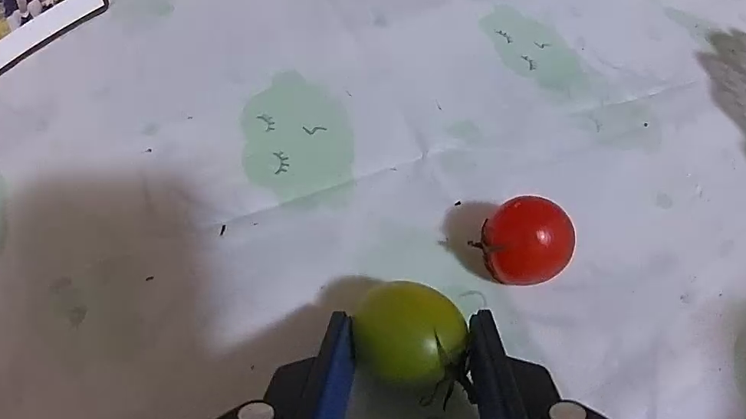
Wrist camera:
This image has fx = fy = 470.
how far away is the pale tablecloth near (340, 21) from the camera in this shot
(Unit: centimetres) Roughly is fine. 22 centimetres
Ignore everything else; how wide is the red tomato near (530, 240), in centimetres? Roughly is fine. 3 centimetres
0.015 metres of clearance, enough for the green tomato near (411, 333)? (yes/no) no
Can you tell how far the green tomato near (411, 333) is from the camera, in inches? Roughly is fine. 4 inches
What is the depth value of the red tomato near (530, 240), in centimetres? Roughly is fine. 13 centimetres
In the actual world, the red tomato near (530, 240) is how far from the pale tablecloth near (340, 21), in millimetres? 151 millimetres
